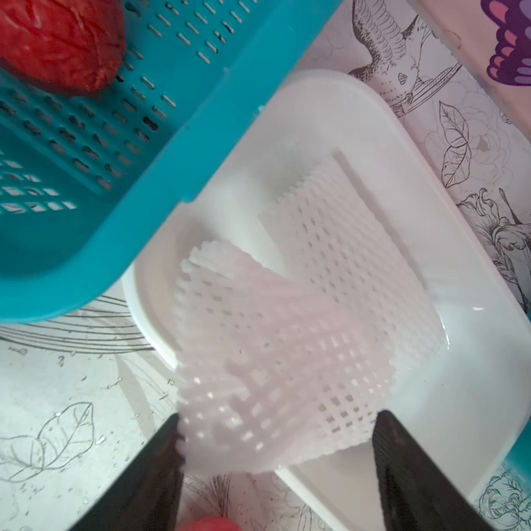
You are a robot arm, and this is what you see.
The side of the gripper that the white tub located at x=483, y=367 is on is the right.
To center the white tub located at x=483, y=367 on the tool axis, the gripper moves 143 millimetres right and 70 millimetres down.
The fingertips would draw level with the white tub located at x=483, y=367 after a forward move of 96 millimetres.
